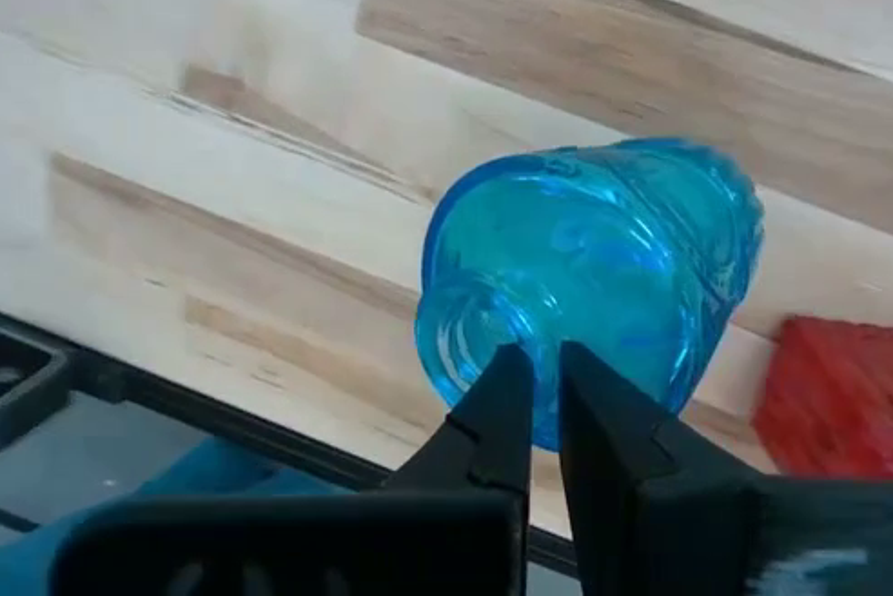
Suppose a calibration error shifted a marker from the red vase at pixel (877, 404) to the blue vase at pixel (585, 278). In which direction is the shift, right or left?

left

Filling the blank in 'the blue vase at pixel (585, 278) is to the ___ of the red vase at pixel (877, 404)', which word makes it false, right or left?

right

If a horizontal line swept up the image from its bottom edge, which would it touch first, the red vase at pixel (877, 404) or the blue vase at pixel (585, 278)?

the red vase

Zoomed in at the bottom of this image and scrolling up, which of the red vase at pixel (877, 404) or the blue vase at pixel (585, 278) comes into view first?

the red vase

